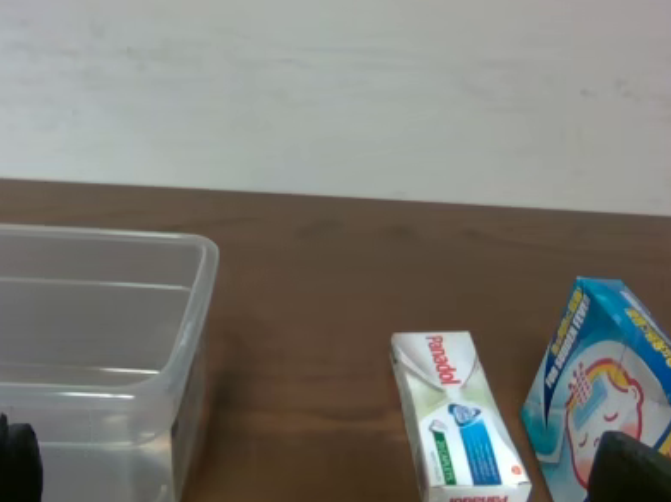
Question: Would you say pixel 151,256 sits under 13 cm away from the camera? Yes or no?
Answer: No

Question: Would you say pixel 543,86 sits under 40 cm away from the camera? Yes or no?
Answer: No

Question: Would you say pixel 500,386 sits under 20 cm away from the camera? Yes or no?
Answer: No

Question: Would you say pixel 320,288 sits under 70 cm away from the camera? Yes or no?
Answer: Yes

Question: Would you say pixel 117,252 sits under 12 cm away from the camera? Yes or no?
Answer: No

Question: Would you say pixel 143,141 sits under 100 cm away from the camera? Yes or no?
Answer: Yes

